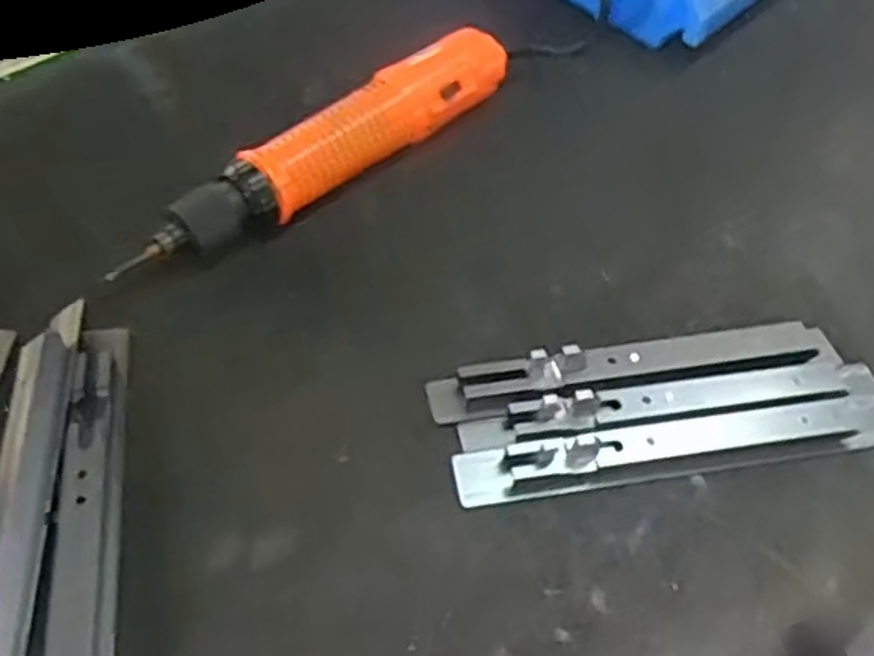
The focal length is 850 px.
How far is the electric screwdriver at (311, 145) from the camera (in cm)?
49.6
